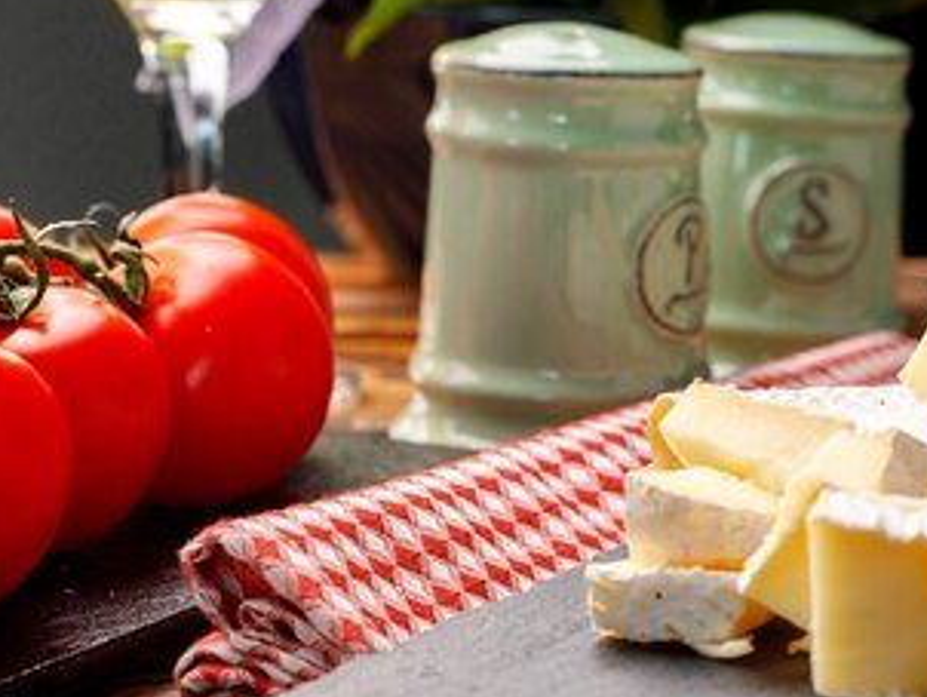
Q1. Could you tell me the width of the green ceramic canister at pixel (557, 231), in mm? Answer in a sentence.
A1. The span of the green ceramic canister at pixel (557, 231) from edge to edge is 56 mm.

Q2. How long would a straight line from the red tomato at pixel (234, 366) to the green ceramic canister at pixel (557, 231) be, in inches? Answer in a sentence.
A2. The segment joining the red tomato at pixel (234, 366) and the green ceramic canister at pixel (557, 231) has a length of 3.7 in.

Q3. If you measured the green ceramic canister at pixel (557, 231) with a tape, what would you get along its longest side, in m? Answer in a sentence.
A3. Based on the photo, the length of the green ceramic canister at pixel (557, 231) is estimated at 0.082 m.

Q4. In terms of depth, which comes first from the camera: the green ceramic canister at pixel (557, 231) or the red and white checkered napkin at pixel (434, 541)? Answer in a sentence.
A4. The green ceramic canister at pixel (557, 231) and the red and white checkered napkin at pixel (434, 541) differ in depth, and the closer of them is the red and white checkered napkin.

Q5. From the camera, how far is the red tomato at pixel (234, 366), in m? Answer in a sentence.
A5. In this image, the depth of the red tomato at pixel (234, 366) is roughly 0.735 m.

